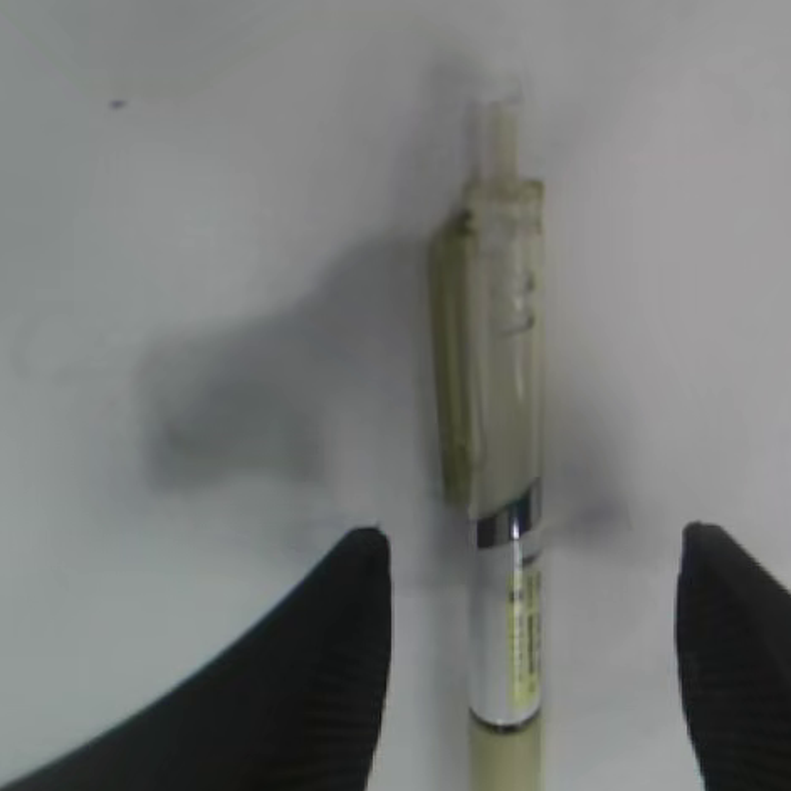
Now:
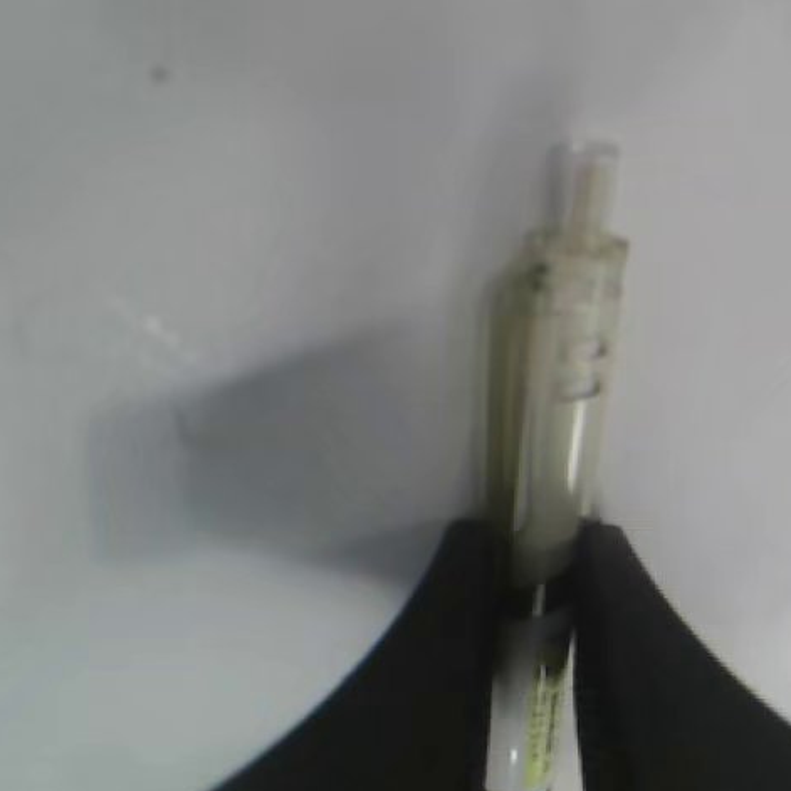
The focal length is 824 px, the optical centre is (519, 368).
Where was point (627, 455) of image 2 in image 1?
[566, 389]
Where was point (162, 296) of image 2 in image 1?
[129, 267]
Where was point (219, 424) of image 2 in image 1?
[191, 381]
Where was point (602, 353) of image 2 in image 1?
[531, 287]
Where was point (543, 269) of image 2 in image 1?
[468, 216]
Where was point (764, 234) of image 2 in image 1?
[672, 173]
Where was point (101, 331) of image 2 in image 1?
[78, 302]
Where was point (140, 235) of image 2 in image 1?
[105, 212]
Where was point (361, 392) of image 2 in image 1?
[317, 344]
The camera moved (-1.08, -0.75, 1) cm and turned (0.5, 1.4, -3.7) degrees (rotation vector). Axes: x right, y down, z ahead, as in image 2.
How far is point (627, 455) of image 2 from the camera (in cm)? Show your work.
In image 1: (566, 389)
Lens distortion: small
Without the rotation = (566, 389) rotated by (-0.5, -1.4, 3.7) degrees = (544, 399)
Parallax in x = 544 − 627 = -83 px
Pixels from centre = 544 − 519 = 25 px
Depth = (focal length × move right − pixels from centre × move ahead) / parallax = (824 × (-1.08) − 25 × 1) / (-83) = (-889.92 − 25) / (-83) = -914.92 / (-83) = 11.0 cm
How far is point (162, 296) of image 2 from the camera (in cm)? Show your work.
In image 1: (129, 267)
Lens distortion: small
Without the rotation = (129, 267) rotated by (-0.5, -1.4, 3.7) degrees = (112, 247)
Parallax in x = 112 − 162 = -50 px
Pixels from centre = 112 − 519 = -407 px
Depth = (focal length × move right − pixels from centre × move ahead) / parallax = (824 × (-1.08) − (-407) × 1) / (-50) = (-889.92 − (-407)) / (-50) = -482.92 / (-50) = 9.7 cm
